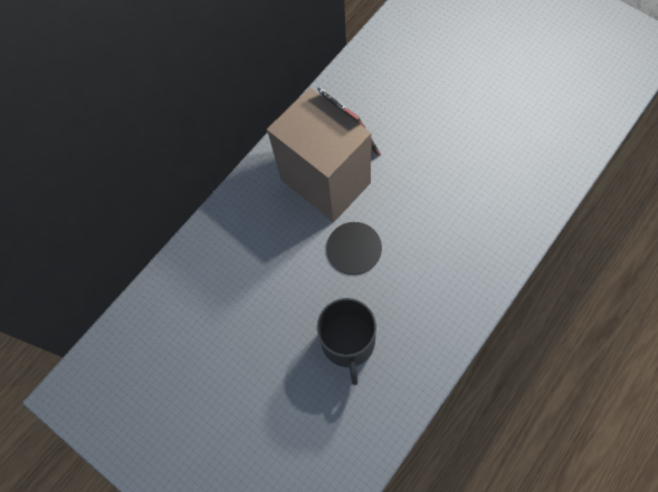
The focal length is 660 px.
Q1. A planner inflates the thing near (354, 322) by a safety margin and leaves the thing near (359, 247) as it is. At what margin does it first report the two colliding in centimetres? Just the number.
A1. 6.8

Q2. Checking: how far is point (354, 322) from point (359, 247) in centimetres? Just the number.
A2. 13.4

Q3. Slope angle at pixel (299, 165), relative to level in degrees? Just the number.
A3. 90

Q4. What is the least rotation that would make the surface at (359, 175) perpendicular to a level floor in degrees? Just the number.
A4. 0

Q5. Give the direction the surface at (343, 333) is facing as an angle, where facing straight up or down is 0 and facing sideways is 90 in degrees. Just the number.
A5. 0

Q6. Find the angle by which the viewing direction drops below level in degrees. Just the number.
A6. 70

